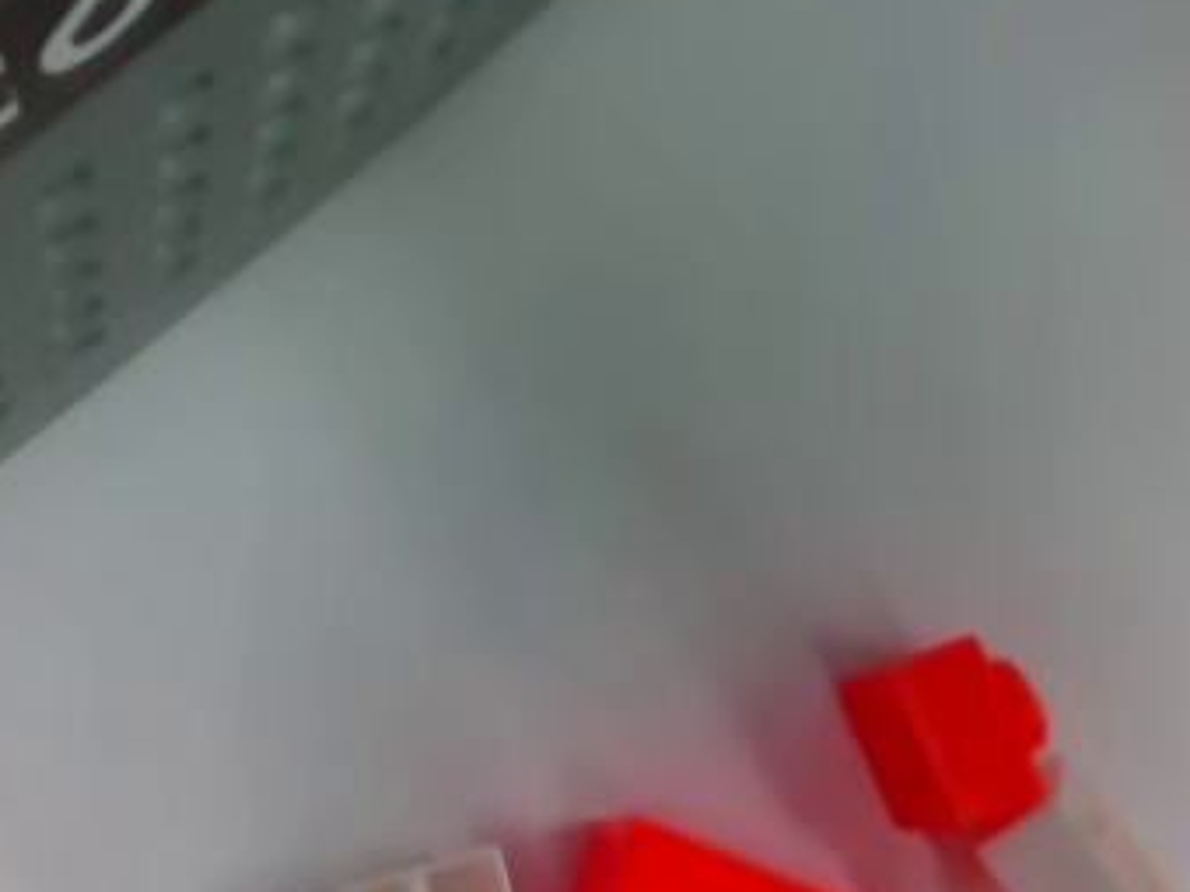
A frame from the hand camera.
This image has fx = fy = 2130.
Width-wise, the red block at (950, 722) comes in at 16 mm.
